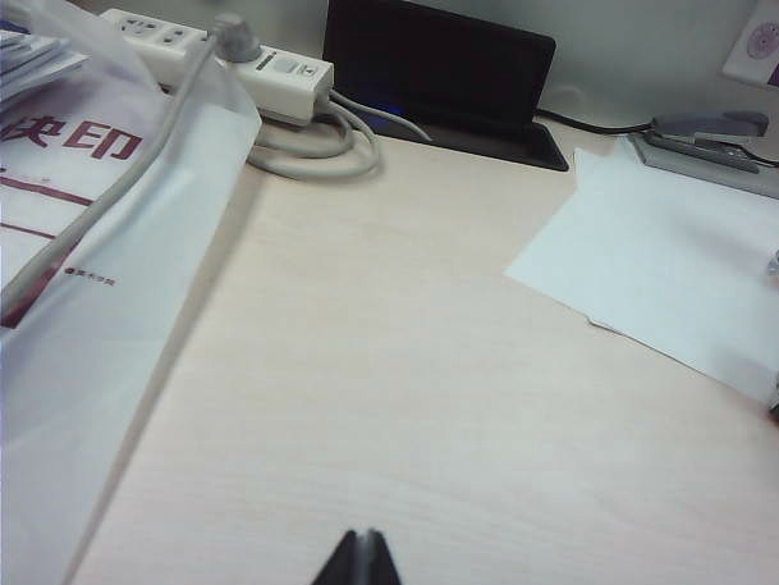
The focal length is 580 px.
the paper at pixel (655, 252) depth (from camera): 47cm.
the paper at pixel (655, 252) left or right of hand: Right.
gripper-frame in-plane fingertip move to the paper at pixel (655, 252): Right by 19cm, down by 11cm.
